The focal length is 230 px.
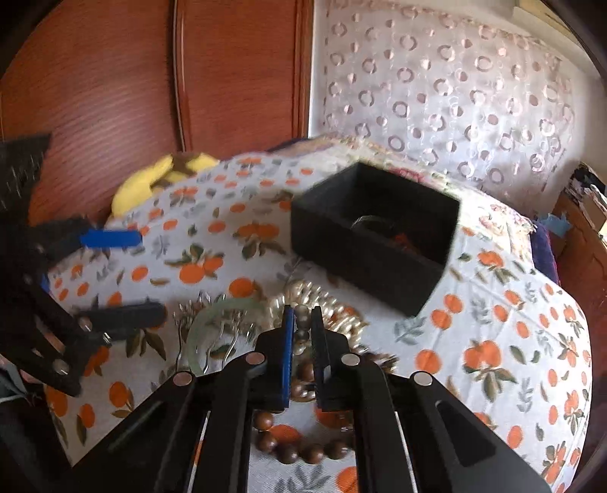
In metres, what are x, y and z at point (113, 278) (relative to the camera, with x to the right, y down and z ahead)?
(-0.203, 0.024, 0.189)

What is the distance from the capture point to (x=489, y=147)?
1275 mm

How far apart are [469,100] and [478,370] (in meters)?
2.028

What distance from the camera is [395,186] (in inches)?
9.43

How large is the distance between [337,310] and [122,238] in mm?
191

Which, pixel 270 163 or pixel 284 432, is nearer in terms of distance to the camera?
pixel 284 432

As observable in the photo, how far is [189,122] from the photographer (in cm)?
70.6

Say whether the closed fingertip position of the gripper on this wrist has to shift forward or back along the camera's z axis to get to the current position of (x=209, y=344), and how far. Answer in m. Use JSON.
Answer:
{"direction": "forward", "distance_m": 0.022}

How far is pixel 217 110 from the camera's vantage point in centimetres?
78.5

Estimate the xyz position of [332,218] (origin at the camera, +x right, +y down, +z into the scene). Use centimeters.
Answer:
(2.1, -2.7, 16.5)

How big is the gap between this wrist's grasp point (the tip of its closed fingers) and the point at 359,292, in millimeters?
75

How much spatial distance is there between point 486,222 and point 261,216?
100.7cm

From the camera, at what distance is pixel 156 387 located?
12.1 centimetres

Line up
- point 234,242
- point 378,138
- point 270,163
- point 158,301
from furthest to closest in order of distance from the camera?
point 378,138 > point 270,163 > point 234,242 > point 158,301

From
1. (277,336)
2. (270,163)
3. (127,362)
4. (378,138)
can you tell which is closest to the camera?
(277,336)

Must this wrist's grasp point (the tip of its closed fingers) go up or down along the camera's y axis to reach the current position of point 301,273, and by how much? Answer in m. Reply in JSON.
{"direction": "up", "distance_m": 0.021}

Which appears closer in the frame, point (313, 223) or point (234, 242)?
point (313, 223)

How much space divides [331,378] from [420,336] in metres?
0.116

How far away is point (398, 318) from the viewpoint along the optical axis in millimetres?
170

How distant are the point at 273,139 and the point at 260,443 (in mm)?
1282

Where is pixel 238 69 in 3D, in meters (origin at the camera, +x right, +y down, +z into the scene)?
(-0.275, -0.798, 0.735)

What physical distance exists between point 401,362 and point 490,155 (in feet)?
6.784

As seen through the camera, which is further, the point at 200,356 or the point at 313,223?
the point at 313,223

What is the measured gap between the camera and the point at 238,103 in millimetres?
846

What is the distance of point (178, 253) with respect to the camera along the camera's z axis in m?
0.218

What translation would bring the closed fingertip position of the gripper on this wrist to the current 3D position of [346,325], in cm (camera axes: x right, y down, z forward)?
(3.1, 1.3, 3.0)

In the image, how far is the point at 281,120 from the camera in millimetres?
1124
